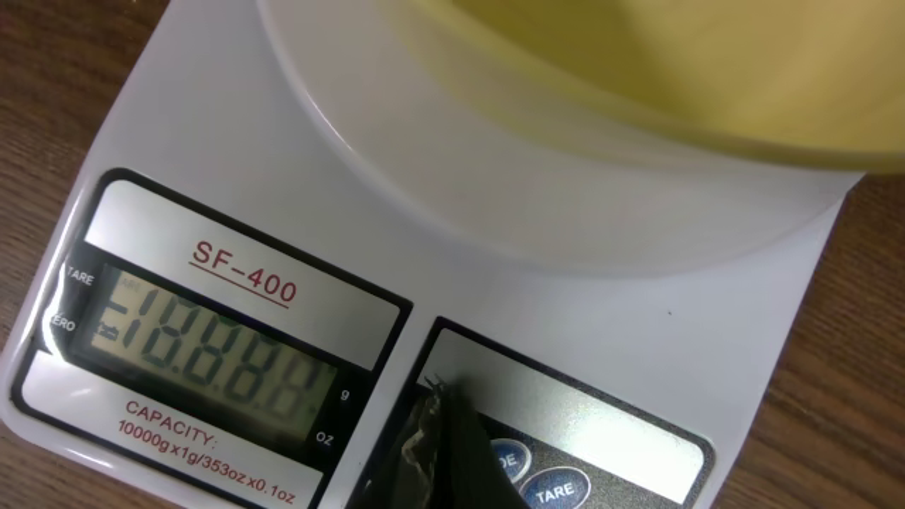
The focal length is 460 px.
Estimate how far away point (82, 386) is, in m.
0.10
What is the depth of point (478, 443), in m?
0.07
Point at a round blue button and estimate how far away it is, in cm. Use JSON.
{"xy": [514, 454], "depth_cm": 9.8}
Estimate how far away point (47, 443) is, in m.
0.10
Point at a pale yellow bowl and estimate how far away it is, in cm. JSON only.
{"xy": [761, 79], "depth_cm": 8.5}
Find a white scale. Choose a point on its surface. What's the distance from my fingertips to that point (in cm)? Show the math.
Where the fingertips would meet: pixel (448, 418), depth ≈ 9.5 cm
White scale: pixel (265, 283), depth ≈ 9.5 cm
Ahead = object depth − fingertip depth = 9.5 − 9.5 = 0.0 cm
Right of the fingertips ≈ -3.8 cm
Down from the fingertips ≈ -2.8 cm
Distance = √(ahead² + right² + down²) = √(0.0² + (-3.8)² + (-2.8)²) = 4.7 cm
